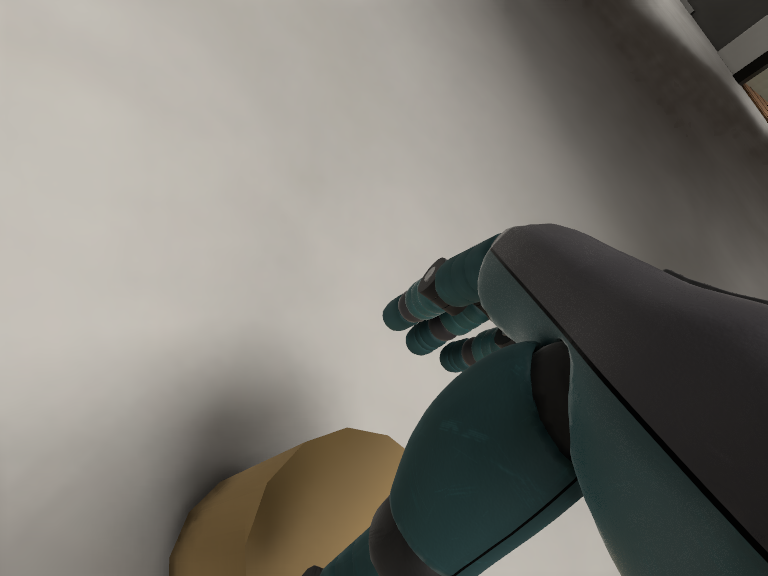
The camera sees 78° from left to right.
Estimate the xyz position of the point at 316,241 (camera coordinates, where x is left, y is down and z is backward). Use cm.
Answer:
(5.2, -3.6, -36.0)

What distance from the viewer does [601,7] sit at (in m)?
1.468

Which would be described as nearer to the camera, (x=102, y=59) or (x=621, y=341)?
(x=621, y=341)

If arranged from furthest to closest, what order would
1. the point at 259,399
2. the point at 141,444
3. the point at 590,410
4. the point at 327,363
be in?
the point at 327,363 → the point at 259,399 → the point at 141,444 → the point at 590,410

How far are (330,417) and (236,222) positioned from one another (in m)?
0.147

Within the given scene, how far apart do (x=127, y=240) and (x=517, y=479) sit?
27.0 centimetres

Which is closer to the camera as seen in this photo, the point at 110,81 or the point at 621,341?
the point at 621,341

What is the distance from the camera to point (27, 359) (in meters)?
0.223

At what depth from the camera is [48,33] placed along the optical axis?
0.308 meters

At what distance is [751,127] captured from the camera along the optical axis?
7.658 feet

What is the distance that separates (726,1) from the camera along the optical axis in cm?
310.1

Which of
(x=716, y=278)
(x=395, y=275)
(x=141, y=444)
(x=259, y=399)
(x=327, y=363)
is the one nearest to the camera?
(x=141, y=444)

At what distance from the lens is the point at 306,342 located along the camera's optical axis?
315 mm

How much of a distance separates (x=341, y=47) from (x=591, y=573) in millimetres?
542

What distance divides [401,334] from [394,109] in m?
0.269

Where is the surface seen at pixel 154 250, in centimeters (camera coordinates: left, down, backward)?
(13.8, -2.3, -28.3)

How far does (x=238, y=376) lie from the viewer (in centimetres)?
27.8

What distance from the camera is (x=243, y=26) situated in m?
0.425

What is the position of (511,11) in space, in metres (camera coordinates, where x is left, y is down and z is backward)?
(-0.247, -0.535, -0.911)

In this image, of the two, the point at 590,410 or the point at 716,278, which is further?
the point at 716,278

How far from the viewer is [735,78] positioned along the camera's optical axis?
2.983m

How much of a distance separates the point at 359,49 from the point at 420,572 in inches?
21.23
